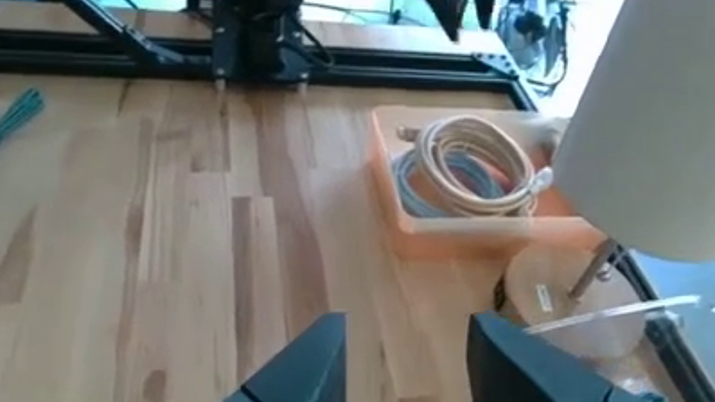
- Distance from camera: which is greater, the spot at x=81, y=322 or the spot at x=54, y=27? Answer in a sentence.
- Comparing the spot at x=81, y=322 with the spot at x=54, y=27, the object at greater depth is the spot at x=54, y=27.
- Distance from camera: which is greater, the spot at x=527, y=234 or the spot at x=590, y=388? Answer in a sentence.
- Comparing the spot at x=527, y=234 with the spot at x=590, y=388, the object at greater depth is the spot at x=527, y=234.
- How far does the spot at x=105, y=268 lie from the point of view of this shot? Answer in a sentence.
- By my estimate, the spot at x=105, y=268 is 53.8 centimetres from the camera.
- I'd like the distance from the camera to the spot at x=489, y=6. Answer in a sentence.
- Looking through the camera, the spot at x=489, y=6 is about 55.7 centimetres away.
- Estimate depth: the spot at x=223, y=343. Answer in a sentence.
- The spot at x=223, y=343 appears at a camera distance of 49.9 centimetres.
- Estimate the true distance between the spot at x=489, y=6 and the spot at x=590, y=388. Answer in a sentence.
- Taking depth into account, the spot at x=489, y=6 and the spot at x=590, y=388 are 53.5 centimetres apart.
